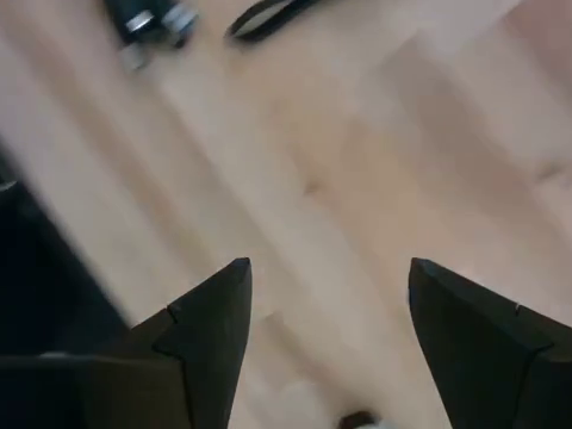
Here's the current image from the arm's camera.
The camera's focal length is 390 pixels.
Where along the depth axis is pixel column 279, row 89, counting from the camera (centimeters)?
21.7 centimeters
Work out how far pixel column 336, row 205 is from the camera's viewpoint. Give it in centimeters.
22.2 centimeters
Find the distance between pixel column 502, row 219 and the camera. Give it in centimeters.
19.4 centimeters
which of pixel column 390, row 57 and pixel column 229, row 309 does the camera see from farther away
pixel column 390, row 57
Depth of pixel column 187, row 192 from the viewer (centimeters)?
25.4 centimeters
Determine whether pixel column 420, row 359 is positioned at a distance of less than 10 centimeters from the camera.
no
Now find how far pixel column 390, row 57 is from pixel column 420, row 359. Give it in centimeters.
17.0 centimeters
